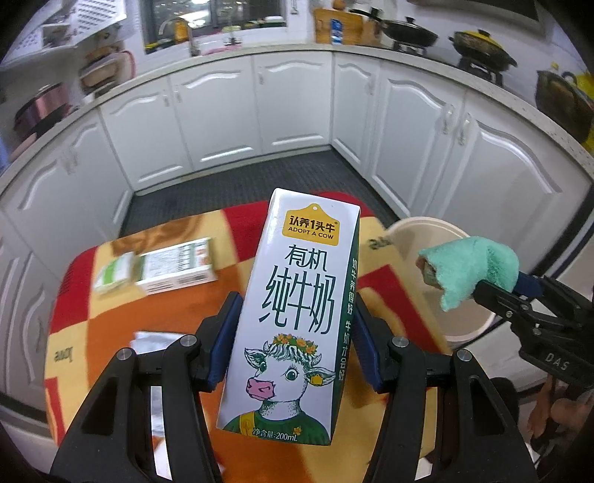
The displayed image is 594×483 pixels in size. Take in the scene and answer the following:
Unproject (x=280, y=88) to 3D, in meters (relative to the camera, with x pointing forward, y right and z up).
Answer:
(1.085, -0.077, 0.879)

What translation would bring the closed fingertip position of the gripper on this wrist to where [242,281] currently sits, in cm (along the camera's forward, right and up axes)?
(13.5, -6.1, -1.1)

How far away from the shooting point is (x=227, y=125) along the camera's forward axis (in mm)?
1169

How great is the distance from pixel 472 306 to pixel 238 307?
500 mm

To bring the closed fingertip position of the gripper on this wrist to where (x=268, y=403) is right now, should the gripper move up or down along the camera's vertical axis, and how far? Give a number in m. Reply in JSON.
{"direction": "down", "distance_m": 0.029}

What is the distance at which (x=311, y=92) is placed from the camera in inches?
45.30

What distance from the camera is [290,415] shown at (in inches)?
2.86

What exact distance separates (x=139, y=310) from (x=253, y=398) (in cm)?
24.5

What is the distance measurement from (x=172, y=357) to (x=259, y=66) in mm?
1337

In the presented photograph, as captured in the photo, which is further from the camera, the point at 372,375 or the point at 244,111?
the point at 244,111

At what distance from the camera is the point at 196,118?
106.7 centimetres

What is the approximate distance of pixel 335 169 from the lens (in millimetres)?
1345

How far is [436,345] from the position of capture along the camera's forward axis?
20.0cm

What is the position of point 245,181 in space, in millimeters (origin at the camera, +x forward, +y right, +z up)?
(1301, -285, 366)

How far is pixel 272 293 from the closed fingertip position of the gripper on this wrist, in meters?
0.039

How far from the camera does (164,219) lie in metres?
1.118

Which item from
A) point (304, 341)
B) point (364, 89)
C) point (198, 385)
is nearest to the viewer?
point (198, 385)

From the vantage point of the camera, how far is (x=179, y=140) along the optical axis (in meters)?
1.127

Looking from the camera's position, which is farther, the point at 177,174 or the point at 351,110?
the point at 177,174

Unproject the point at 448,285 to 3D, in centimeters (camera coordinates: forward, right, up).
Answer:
(10.8, 8.8, -2.4)

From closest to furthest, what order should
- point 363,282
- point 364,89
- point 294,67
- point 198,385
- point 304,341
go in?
point 198,385
point 304,341
point 363,282
point 364,89
point 294,67

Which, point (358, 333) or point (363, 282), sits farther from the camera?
point (363, 282)

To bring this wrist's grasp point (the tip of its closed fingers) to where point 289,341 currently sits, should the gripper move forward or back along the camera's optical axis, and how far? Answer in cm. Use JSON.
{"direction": "back", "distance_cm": 4.4}

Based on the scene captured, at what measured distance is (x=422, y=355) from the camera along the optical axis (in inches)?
2.61

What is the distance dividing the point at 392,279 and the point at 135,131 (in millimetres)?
1425

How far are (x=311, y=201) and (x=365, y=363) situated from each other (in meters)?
0.080

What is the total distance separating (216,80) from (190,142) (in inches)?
16.00
